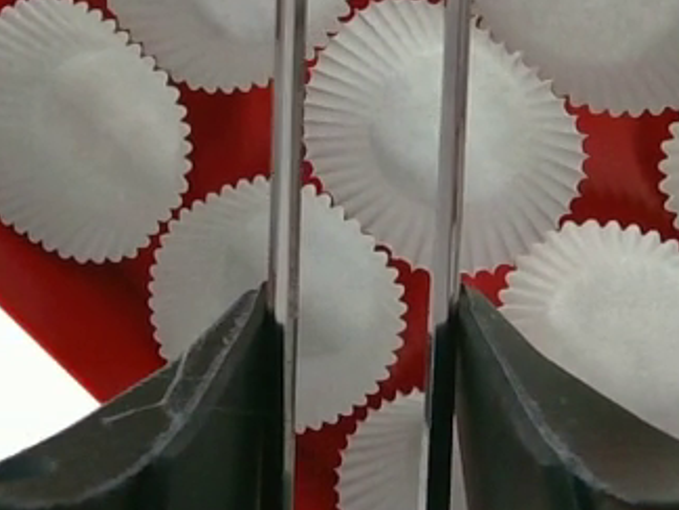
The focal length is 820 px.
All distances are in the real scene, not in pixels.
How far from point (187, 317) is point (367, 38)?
3.72 inches

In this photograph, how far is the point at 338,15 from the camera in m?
0.216

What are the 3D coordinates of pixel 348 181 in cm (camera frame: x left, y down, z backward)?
(-0.3, -2.0, -22.4)

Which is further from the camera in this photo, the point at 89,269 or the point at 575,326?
the point at 89,269

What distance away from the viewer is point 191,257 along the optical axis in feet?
0.776

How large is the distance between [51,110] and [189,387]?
0.170 m

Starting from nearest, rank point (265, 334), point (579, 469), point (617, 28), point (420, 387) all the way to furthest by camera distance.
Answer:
point (579, 469), point (265, 334), point (617, 28), point (420, 387)

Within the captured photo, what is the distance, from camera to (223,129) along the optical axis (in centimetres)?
23.6

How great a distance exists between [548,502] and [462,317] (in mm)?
63

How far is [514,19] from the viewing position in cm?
20.4

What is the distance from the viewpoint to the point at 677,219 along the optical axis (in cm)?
20.8

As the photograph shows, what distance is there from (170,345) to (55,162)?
0.064 metres

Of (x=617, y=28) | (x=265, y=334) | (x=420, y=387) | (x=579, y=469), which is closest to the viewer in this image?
(x=579, y=469)

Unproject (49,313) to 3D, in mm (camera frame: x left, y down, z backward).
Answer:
(77, 15, -223)

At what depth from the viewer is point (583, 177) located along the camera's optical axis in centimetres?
20.9

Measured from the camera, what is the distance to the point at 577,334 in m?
0.220

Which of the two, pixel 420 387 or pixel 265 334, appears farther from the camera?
pixel 420 387

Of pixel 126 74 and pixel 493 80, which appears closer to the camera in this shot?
pixel 493 80

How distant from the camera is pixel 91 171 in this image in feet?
0.797

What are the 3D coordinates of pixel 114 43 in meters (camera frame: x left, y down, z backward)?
(0.065, -0.061, -0.234)

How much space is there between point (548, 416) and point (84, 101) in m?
0.192

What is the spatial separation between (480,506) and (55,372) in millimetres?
208

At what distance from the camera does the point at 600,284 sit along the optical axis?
0.215 meters
